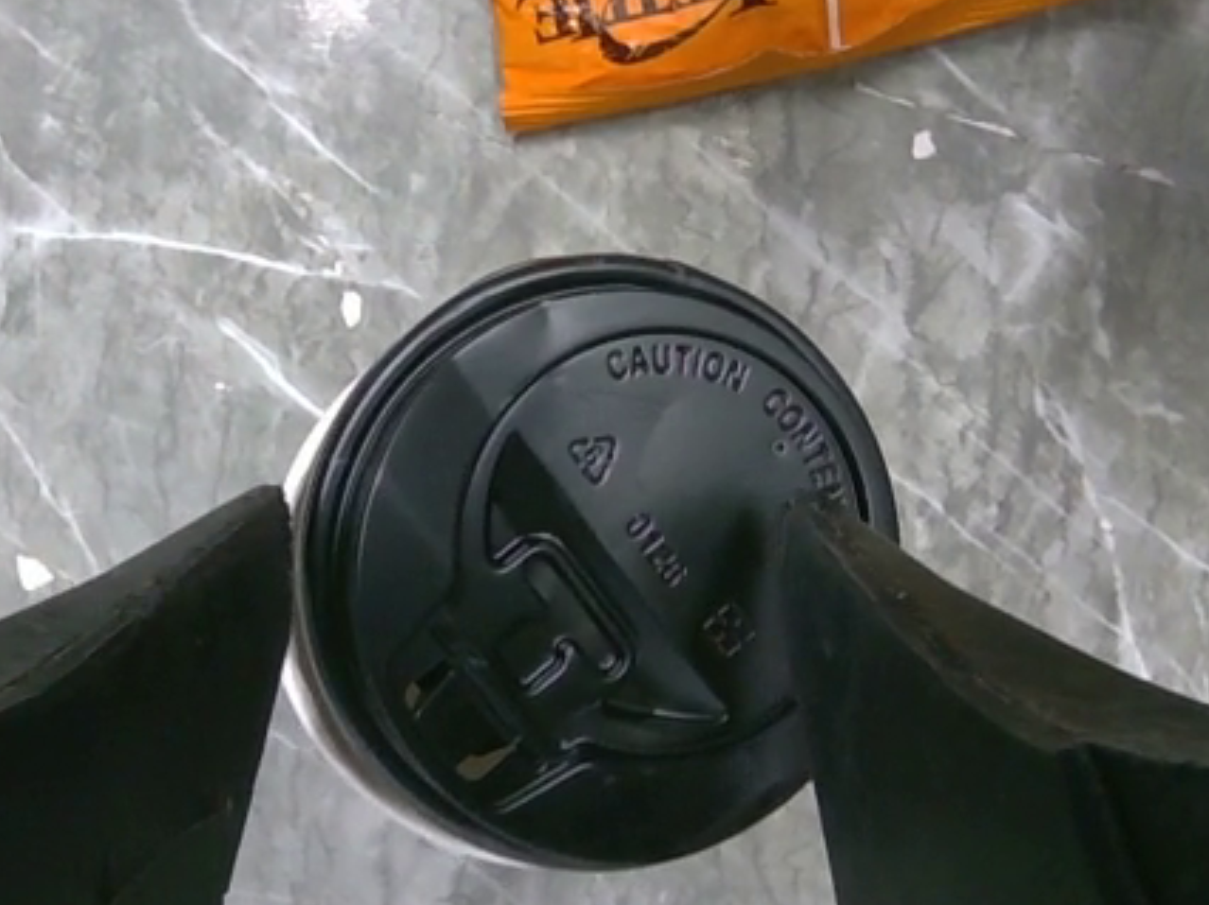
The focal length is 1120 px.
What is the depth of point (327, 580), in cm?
15.1
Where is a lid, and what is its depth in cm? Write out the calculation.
Pixel: (546, 497)
Edge pixels: (477, 844), (691, 270)
Size in pixels = √((691 − 477)² + (844 − 270)²) = 613 px
Real size ≈ 8.5 cm
Distance from the camera = focal length × real size ÷ size in pixels = 1120 × 8.5 ÷ 613 = 15.5 cm
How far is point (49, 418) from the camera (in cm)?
27.6
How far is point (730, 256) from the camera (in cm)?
27.0
